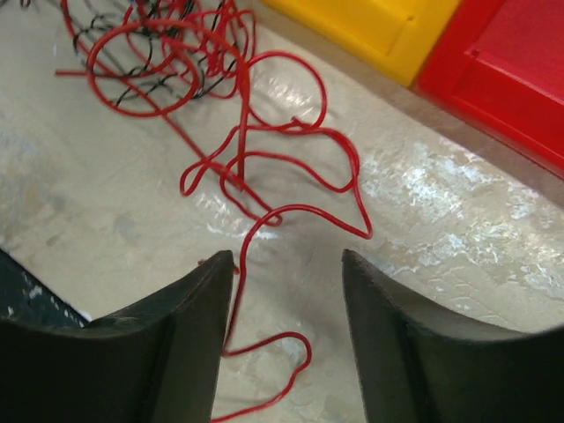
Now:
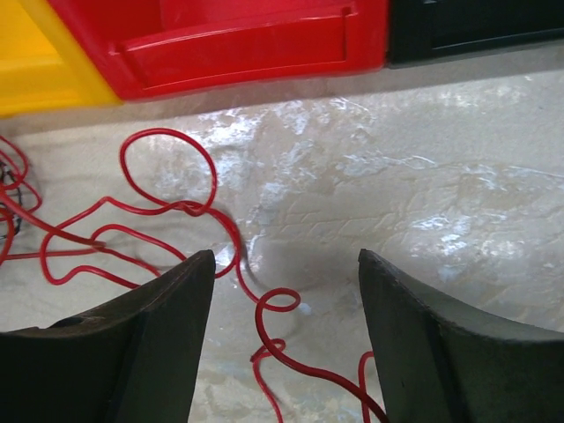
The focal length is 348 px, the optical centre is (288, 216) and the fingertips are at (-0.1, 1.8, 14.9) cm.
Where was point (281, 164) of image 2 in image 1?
[477, 229]
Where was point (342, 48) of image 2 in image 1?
out of view
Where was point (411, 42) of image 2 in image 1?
out of view
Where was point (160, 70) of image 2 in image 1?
[480, 92]
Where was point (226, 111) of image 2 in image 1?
[467, 152]
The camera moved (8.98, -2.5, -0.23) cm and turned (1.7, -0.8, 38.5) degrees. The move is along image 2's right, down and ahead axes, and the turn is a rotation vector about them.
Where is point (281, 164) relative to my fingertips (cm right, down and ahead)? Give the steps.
Same point in image 1: (477, 229)
Lens distortion: small
Without the rotation = (477, 229) rotated by (-1.7, 0.8, -38.5) degrees = (452, 116)
Disparity in x = 452 - 281 = 171 px
Pixels from centre = 452 - 288 = 164 px
Depth = (focal length * move right - pixels from centre * move ahead) / disparity = (348 * 8.98 - 164 * (-0.23)) / 171 = (3125.04 - (-37.72)) / 171 = 3162.76 / 171 = 18.5 cm
Right of the camera = (x - centre x) * depth / focal length = (281 - 288) * 18.5 / 348 = -0.4 cm
Down from the camera = (y - centre y) * depth / focal length = (164 - 216) * 18.5 / 348 = -2.8 cm
Offset = (right, down, depth) - fingertips = (-0.4, -2.8, 18.5) - (-0.1, 1.8, 14.9) = (-0.3, -4.6, 3.6) cm
Would closing now pinch that exact spot? no
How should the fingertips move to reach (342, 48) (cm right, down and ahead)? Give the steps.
Same point in image 1: out of view, so can't triangulate
Depth ≈ 13.6 cm
Right of the camera = (x - centre x) * depth / focal length = (342 - 288) * 13.6 / 348 = 2.1 cm
Down from the camera = (y - centre y) * depth / focal length = (48 - 216) * 13.6 / 348 = -6.6 cm
Offset = (right, down, depth) - fingertips = (2.1, -6.6, 13.6) - (-0.1, 1.8, 14.9) = (2.2, -8.4, -1.3) cm
Would closing now pinch that exact spot? no
